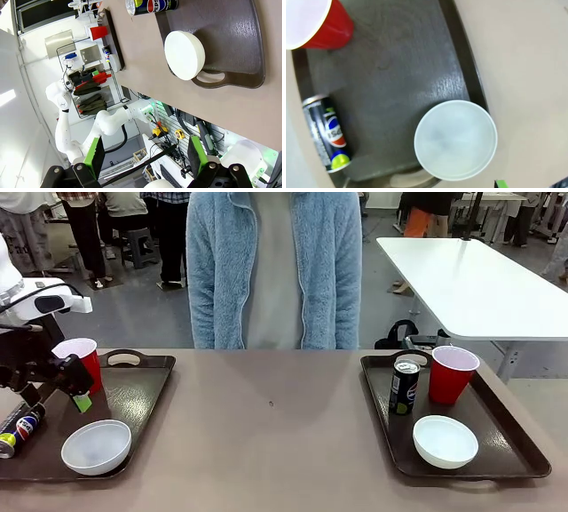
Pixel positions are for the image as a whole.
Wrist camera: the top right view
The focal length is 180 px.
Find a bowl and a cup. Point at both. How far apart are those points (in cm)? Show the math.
Bowl: pixel (456, 140), depth ≈ 28.9 cm
Cup: pixel (313, 21), depth ≈ 14.9 cm
Difference in the image plane ≈ 22.3 cm
Depth difference = 28.9 - 14.9 = 14.0 cm
Distance = sqrt(difference in the image plane^2 + depth difference^2) = sqrt(22.3^2 + 14.0^2) = 26.3 cm
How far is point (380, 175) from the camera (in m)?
0.30
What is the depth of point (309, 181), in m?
0.29
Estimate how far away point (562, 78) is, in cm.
32.0
